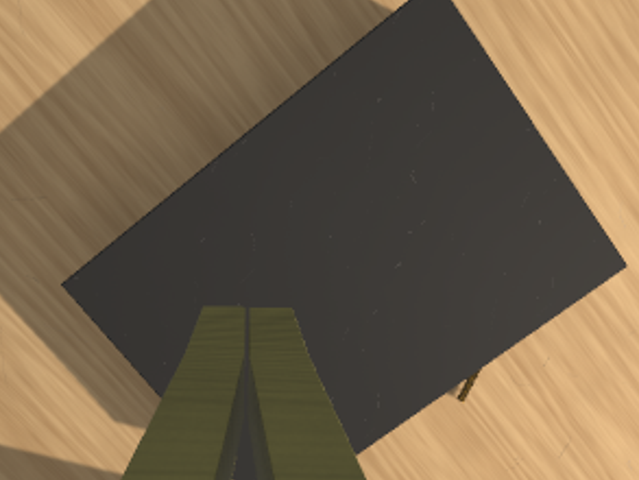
the spot at pixel 393,92/the spot at pixel 271,70 farther from lens: the spot at pixel 271,70
line length the box at 365,230 to the spot at pixel 271,70: 8.8 cm
distance camera to the box at 365,230: 20.8 cm
the spot at pixel 20,228 range from camera: 22.9 cm
lens-to-spot at pixel 587,354 distance: 28.3 cm
the spot at pixel 393,92–the spot at pixel 20,228 distance: 17.7 cm
